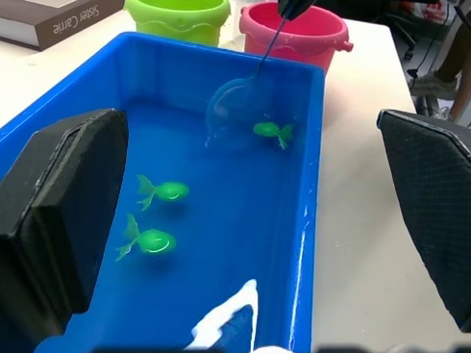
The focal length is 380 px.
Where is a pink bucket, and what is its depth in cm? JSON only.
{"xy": [308, 39], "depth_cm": 32.9}
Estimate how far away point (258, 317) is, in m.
0.208
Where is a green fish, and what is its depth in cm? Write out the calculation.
Pixel: (171, 190)
Edges: (137, 192), (188, 191)
Size in pixels = √((188 - 137)² + (192 - 191)²) = 51 px
True size ≈ 3.7 cm
Depth = focal length · true size / size in pixels = 380 · 3.7 / 51 = 27.6 cm
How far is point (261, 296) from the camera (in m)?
0.218
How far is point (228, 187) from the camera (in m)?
0.287
